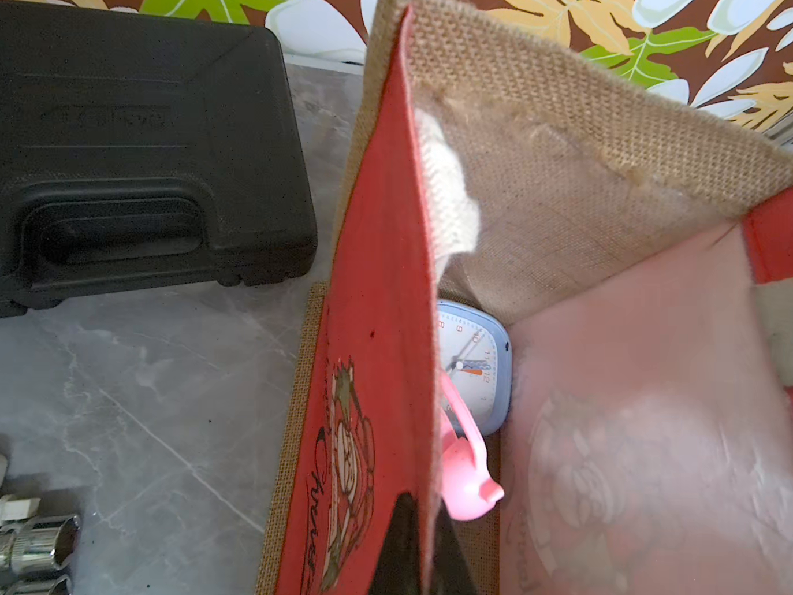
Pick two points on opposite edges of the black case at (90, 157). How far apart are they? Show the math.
Real size ~ 18.5 cm
Edges: (90, 10), (90, 293)
Size in pixels = 293 - 10 = 283 px
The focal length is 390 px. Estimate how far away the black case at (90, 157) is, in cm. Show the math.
Depth = focal length * real size / size in pixels = 390 * 18.5 / 283 = 25.5 cm
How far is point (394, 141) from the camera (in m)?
0.098
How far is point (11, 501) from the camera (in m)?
0.210
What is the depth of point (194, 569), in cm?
23.8
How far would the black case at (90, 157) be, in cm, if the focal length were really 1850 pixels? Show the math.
Depth = focal length * real size / size in pixels = 1850 * 18.5 / 283 = 120.9 cm
